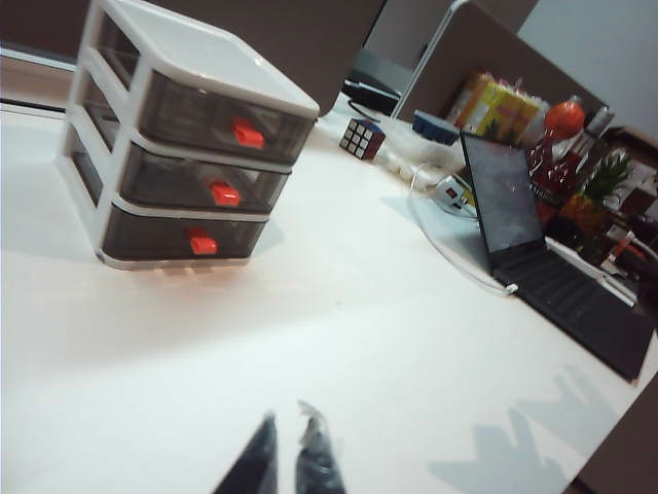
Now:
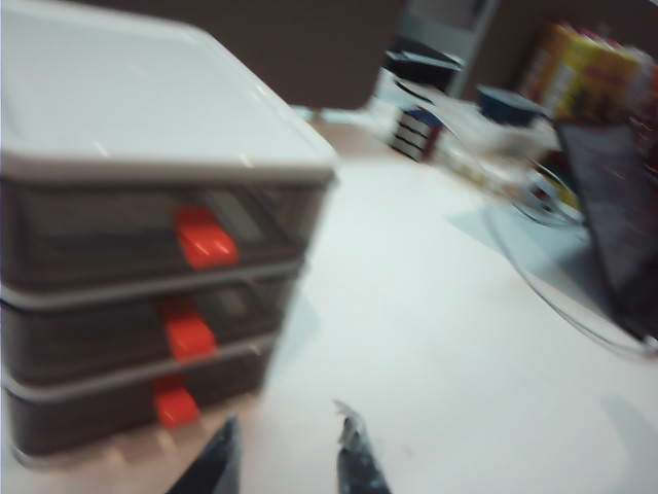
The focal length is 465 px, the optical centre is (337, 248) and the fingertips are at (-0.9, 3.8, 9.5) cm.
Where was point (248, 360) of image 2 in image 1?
[245, 233]
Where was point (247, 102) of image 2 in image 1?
[263, 72]
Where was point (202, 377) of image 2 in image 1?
[218, 236]
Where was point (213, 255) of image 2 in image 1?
[251, 141]
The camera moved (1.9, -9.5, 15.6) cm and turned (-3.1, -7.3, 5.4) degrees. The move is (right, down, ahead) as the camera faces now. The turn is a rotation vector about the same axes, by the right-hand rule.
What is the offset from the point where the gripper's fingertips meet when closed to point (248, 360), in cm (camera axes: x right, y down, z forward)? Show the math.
Match in image 1: (245, 233)
Lens distortion: small
Without the rotation = (245, 233) rotated by (3.1, 7.3, -5.4) degrees = (303, 214)
Disparity in y = 214 − 360 = -146 px
Pixels from centre = 214 − 248 = -34 px
Depth = (focal length × move down − pixels from centre × move ahead) ÷ disparity = (465 × (-9.5) − (-34) × 15.6) ÷ (-146) = (-4417.5 − (-530.4)) ÷ (-146) = -3887.1 ÷ (-146) = 26.6 cm
Right of the camera = (x − centre x) × depth ÷ focal length = (248 − 337) × 26.6 ÷ 465 = -5.1 cm
Down from the camera = (y − centre y) × depth ÷ focal length = (360 − 248) × 26.6 ÷ 465 = 6.4 cm
From the fingertips = (right, down, depth) − fingertips = (-5.1, 6.4, 26.6) − (-0.9, 3.8, 9.5) = (-4.2, 2.6, 17.1) cm
Between the fingers? no
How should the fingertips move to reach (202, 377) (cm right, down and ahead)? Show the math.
Match in image 1: (218, 236)
Lens distortion: small
Without the rotation = (218, 236) rotated by (3.1, 7.3, -5.4) degrees = (277, 220)
Disparity in y = 220 − 377 = -157 px
Pixels from centre = 220 − 248 = -28 px
Depth = (focal length × move down − pixels from centre × move ahead) ÷ disparity = (465 × (-9.5) − (-28) × 15.6) ÷ (-157) = (-4417.5 − (-436.8)) ÷ (-157) = -3980.7 ÷ (-157) = 25.4 cm
Right of the camera = (x − centre x) × depth ÷ focal length = (202 − 337) × 25.4 ÷ 465 = -7.4 cm
Down from the camera = (y − centre y) × depth ÷ focal length = (377 − 248) × 25.4 ÷ 465 = 7.0 cm
From the fingertips = (right, down, depth) − fingertips = (-7.4, 7.0, 25.4) − (-0.9, 3.8, 9.5) = (-6.5, 3.2, 15.9) cm
Between the fingers? no
